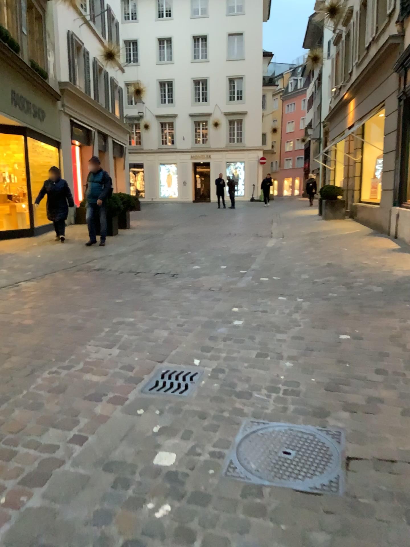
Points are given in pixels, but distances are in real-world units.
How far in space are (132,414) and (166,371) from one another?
0.55 metres

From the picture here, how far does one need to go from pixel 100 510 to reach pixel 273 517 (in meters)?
0.65

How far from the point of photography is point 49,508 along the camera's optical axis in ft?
5.74

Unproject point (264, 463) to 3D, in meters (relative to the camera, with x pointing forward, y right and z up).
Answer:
(1.98, 0.26, -0.85)

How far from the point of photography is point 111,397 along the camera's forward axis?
2.62 metres

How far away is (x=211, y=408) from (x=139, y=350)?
3.19 feet

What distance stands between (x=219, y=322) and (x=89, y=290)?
1.75 meters

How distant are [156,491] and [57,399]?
1003mm

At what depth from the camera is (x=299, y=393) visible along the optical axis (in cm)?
262

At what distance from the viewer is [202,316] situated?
4062 millimetres

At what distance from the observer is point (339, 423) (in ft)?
7.48

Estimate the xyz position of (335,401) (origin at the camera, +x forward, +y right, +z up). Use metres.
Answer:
(2.50, 0.72, -0.74)

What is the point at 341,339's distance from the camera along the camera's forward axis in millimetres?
3453

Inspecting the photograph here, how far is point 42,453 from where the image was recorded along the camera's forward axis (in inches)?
82.7

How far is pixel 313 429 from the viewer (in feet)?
7.34

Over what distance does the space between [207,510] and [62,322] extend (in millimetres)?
2582

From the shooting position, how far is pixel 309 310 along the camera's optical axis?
4.23 meters

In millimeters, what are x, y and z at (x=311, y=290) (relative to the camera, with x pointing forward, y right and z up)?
(4879, 1157, -248)

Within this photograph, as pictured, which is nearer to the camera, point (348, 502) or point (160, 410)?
point (348, 502)
